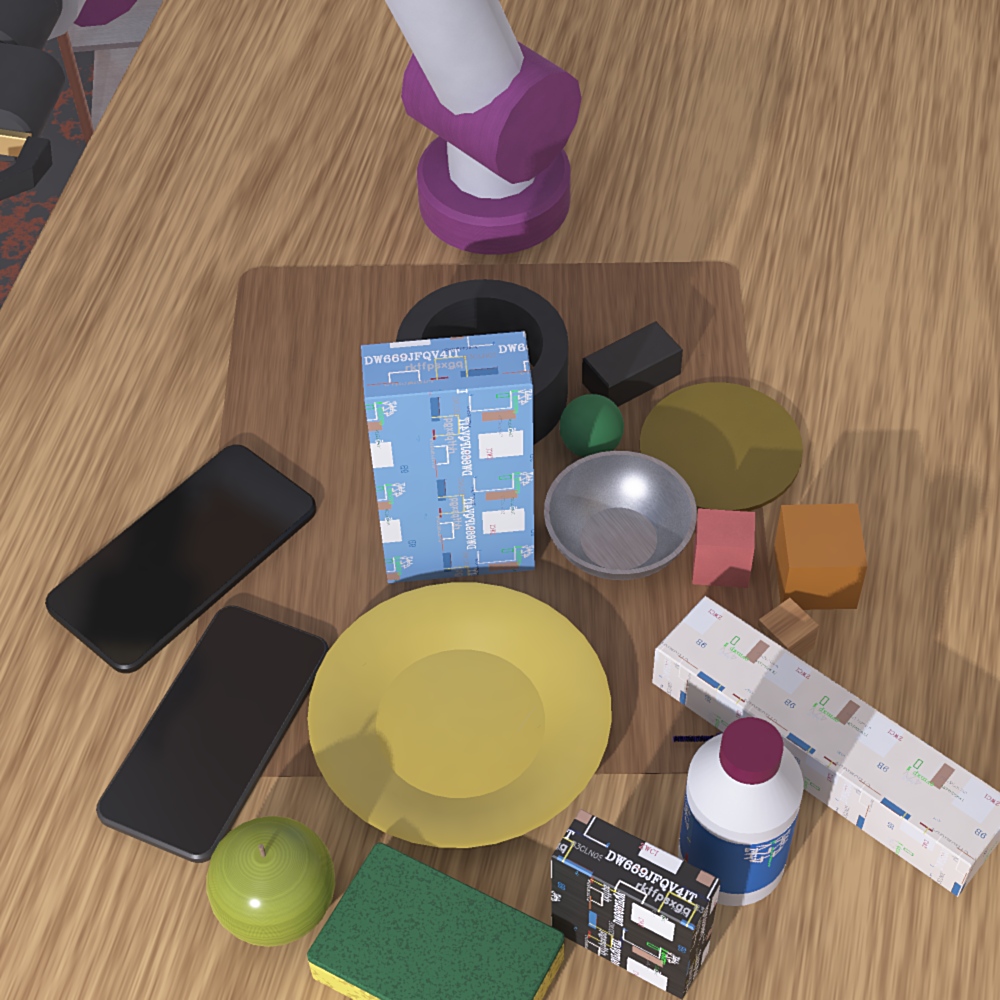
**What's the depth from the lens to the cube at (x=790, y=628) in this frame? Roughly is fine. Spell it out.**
one hundred three centimetres

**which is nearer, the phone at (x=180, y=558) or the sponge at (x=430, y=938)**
the sponge

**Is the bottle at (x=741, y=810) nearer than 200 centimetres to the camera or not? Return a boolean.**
true

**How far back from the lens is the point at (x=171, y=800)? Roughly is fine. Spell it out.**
ninety-nine centimetres

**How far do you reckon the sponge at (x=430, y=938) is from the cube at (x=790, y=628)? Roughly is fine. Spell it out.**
twenty-seven centimetres

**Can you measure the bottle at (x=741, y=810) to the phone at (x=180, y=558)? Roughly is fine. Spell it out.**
thirty-nine centimetres

